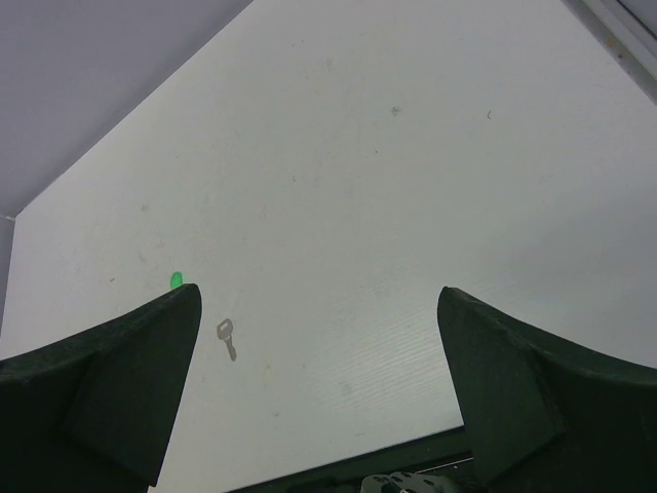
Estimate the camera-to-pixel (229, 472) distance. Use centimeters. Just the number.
42.5

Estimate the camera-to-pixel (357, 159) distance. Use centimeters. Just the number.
45.5

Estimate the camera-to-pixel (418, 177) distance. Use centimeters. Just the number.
40.7

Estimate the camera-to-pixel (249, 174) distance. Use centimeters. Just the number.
54.8

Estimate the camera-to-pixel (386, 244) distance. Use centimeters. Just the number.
40.3

